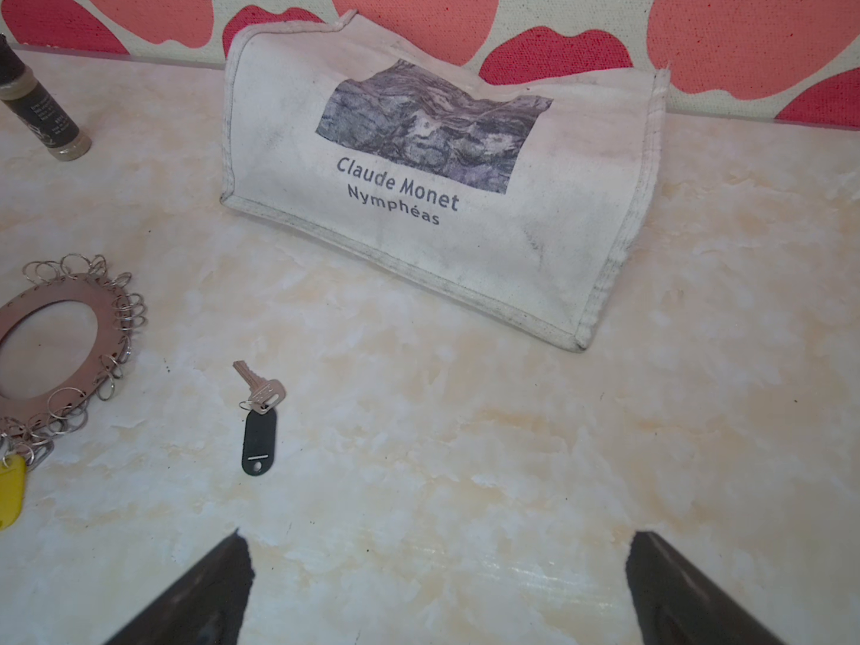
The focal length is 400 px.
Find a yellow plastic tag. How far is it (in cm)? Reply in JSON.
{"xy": [9, 474], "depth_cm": 29.1}
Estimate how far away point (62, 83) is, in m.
0.504
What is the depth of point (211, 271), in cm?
36.3
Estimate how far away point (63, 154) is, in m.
0.433
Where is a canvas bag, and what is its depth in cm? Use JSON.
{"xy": [486, 188], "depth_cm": 28.8}
